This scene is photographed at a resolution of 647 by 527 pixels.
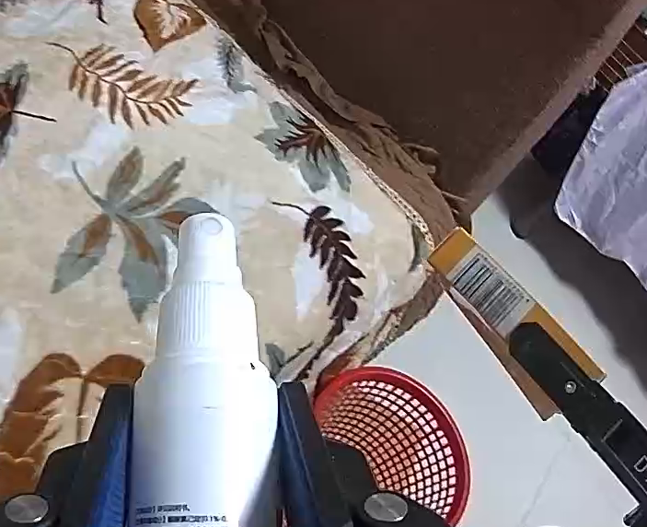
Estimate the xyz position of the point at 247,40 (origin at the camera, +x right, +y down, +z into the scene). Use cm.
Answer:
(-9.6, -30.3, 72.5)

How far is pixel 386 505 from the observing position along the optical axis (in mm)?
82

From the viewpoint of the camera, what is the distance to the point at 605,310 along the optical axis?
6.368 ft

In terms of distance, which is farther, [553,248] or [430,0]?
[553,248]

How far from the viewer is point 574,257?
206.5 centimetres

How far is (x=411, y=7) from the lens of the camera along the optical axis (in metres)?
0.698

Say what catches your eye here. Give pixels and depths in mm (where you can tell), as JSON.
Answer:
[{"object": "white plastic spray bottle", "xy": [206, 470], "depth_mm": 93}, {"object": "barcode", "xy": [482, 286], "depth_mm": 272}, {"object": "red mesh plastic basket", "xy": [404, 442]}]

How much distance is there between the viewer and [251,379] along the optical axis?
108mm

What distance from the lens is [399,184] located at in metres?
0.672

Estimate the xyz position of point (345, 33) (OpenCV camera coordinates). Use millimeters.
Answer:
(41, -320, 752)

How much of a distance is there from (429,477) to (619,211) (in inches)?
54.07

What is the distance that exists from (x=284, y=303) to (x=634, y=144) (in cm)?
154.2

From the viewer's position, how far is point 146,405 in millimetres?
102

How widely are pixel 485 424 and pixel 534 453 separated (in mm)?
173

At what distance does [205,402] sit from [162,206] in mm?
369

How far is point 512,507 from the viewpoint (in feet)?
3.515

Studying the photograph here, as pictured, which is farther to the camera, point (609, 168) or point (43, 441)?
point (609, 168)

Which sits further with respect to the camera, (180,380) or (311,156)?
(311,156)
